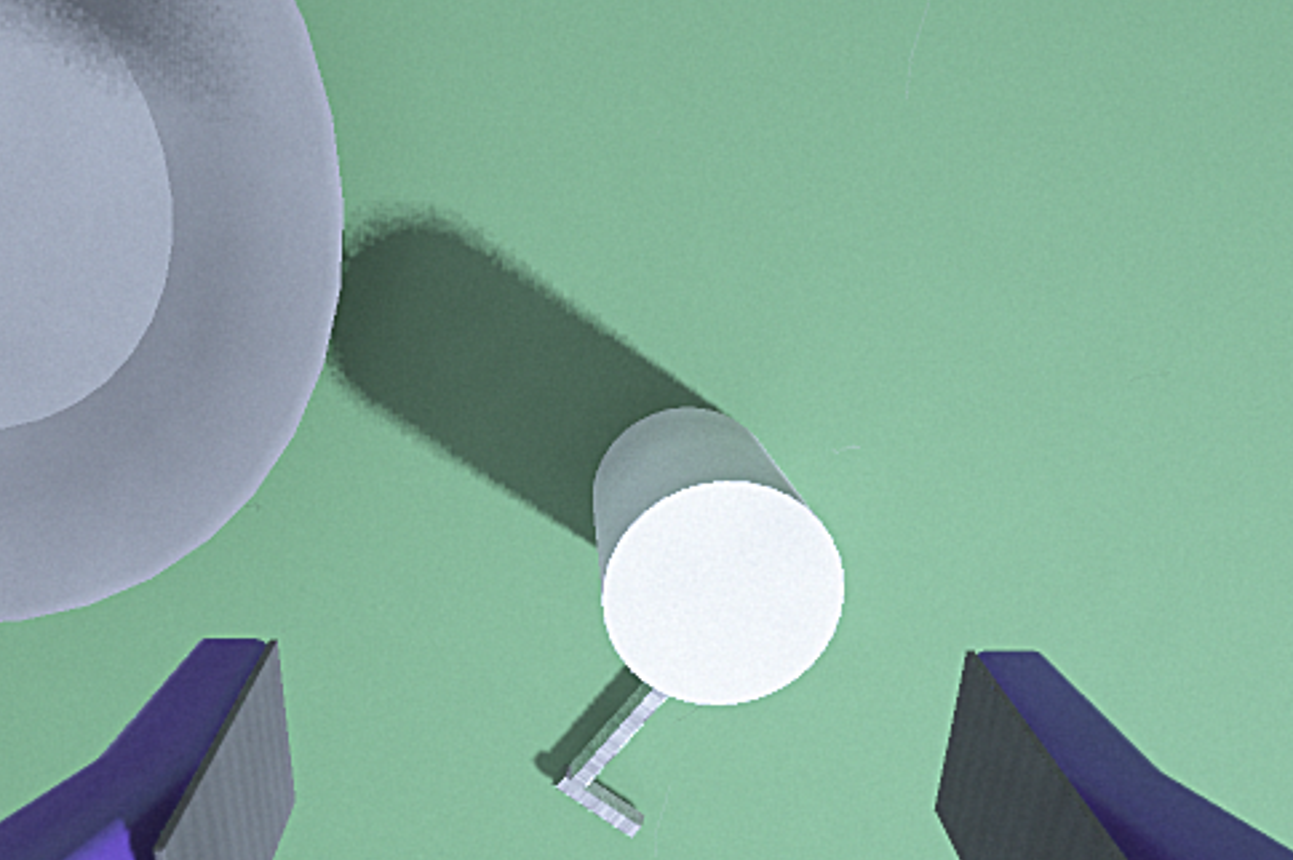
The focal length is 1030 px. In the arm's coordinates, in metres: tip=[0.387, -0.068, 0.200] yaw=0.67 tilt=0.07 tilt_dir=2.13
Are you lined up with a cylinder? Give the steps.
Cylinder: at (711, 562)
Spot straight below the gripper: (588, 443)
Offset right in the image ≈ 0.020 m
Offset up in the image ≈ -0.006 m
Image right, in the arm's axes = (cos(yaw), sin(yaw)) = (cos(0.67), sin(0.67)) = (0.784, 0.621)
Image up, in the arm's axes = (-sin(yaw), cos(yaw)) = (-0.621, 0.784)
Move = offset right × image right + offset up × image up = 0.020 × (0.784, 0.621) + (-0.006) × (-0.621, 0.784) = (0.019, 0.008) m
Goal = tip + move = (0.387, -0.068) + (0.019, 0.008) = (0.406, -0.060) m
Distance to move = √(0.019² + 0.008²) = 0.021 m
Lined up (within 0.02 m)? 0.021 ≥ 0.02, so no
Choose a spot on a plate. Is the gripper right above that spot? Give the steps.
Plate: at (12, 252)
Spot straight below the gripper: (588, 443)
Offset right in the image ≈ -0.118 m
Offset up in the image ≈ 0.038 m
Image right, in the arm's axes = (cos(yaw), sin(yaw)) = (cos(0.67), sin(0.67)) = (0.784, 0.621)
Image up, in the arm's axes = (-sin(yaw), cos(yaw)) = (-0.621, 0.784)
Move = offset right × image right + offset up × image up = -0.118 × (0.784, 0.621) + 0.038 × (-0.621, 0.784) = (-0.116, -0.043) m
Goal = tip + move = (0.387, -0.068) + (-0.116, -0.043) = (0.271, -0.111) m
Distance to move = √((-0.116)² + (-0.043)²) = 0.124 m
Lined up (within 0.02 m)? 0.124 ≥ 0.02, so no
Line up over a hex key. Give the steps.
Hex key: at (602, 754)
Spot straight below the gripper: (588, 443)
Offset right in the image ≈ 0.006 m
Offset up in the image ≈ -0.075 m
Image right, in the arm's axes = (cos(yaw), sin(yaw)) = (cos(0.67), sin(0.67)) = (0.784, 0.621)
Image up, in the arm's axes = (-sin(yaw), cos(yaw)) = (-0.621, 0.784)
Move = offset right × image right + offset up × image up = 0.006 × (0.784, 0.621) + (-0.075) × (-0.621, 0.784) = (0.051, -0.055) m
Goal = tip + move = (0.387, -0.068) + (0.051, -0.055) = (0.438, -0.123) m
Distance to move = √(0.051² + (-0.055)²) = 0.075 m
Lined up to begin with (within 0.02 m)? 0.075 ≥ 0.02, so no
